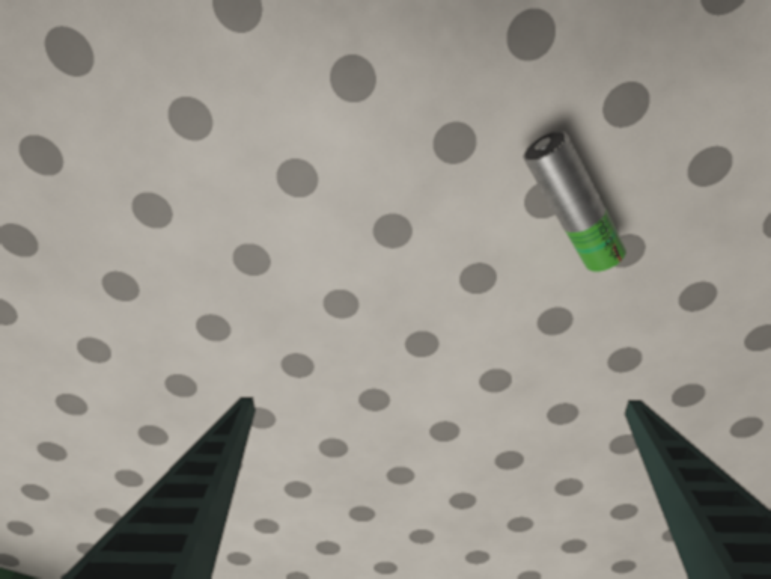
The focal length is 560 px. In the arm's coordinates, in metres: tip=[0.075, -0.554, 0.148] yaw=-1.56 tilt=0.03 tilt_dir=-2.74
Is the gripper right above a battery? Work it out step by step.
Battery: at (574, 201)
Spot straight below the gripper: (419, 191)
Error right in the picture ≈ 0.069 m
Error up in the picture ≈ 0.004 m
Picture right, in the arm's axes = (cos(yaw), sin(yaw)) = (cos(-1.56), sin(-1.56)) = (0.011, -1.000)
Picture up, in the arm's axes = (-sin(yaw), cos(yaw)) = (1.000, 0.011)
Move = error right · picture right + error up · picture up = 0.069 · (0.011, -1.000) + 0.004 · (1.000, 0.011) = (0.005, -0.069) m
Target = tip + move = (0.075, -0.554) + (0.005, -0.069) = (0.080, -0.623) m
Length of the move = √(0.005² + (-0.069)²) = 0.069 m
Lined up (within 0.02 m)? 0.069 ≥ 0.02, so no
